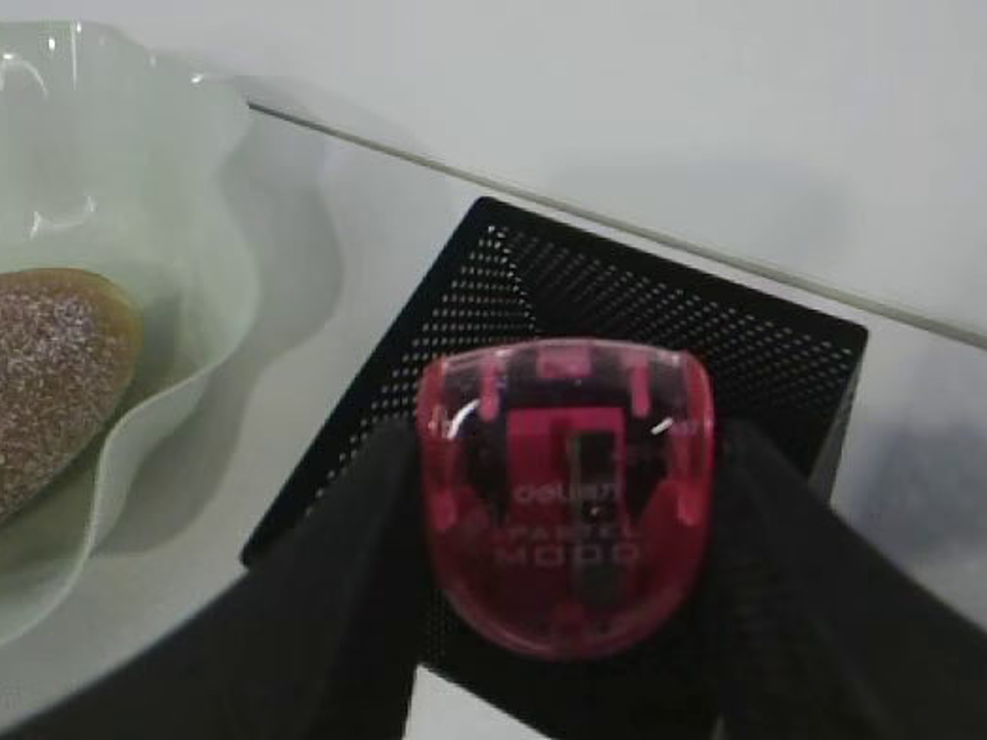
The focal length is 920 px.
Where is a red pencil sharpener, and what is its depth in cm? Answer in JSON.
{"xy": [568, 448], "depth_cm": 11.2}
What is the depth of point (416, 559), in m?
0.102
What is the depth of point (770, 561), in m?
0.086
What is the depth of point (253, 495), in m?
0.260
